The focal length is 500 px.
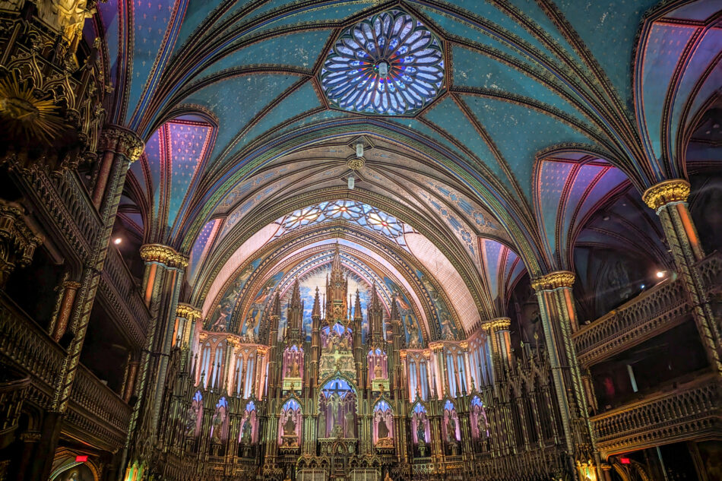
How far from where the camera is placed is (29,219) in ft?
22.3

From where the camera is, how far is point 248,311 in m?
24.1

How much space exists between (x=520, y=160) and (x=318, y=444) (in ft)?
47.1

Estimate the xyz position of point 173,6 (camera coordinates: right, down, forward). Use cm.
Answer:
(-408, -509, 1096)

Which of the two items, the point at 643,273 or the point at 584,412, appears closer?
the point at 584,412

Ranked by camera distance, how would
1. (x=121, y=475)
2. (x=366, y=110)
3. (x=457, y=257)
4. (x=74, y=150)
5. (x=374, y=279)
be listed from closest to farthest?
(x=74, y=150), (x=121, y=475), (x=366, y=110), (x=457, y=257), (x=374, y=279)

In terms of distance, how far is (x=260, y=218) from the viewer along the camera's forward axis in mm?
21969

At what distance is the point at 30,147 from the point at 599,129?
44.0 feet

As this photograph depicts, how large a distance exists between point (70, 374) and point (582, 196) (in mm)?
15654

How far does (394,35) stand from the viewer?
15.1m

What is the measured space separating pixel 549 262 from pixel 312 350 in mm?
11590

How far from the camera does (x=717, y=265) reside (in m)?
10.8

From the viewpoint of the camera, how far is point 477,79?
15812 millimetres

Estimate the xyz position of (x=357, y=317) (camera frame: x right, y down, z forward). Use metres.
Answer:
(-0.17, 3.77, 24.75)

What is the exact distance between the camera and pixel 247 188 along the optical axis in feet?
64.6

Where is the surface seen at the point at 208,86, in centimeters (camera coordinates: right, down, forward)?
(-419, -425, 1387)

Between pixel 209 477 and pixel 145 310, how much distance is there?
910 centimetres

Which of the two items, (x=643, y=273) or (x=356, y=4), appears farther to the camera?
(x=643, y=273)

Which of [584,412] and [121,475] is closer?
[121,475]

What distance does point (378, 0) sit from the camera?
46.0 feet

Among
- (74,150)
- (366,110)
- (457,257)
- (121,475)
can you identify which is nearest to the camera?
(74,150)

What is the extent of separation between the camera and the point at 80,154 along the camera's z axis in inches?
227

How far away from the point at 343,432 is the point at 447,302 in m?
7.74
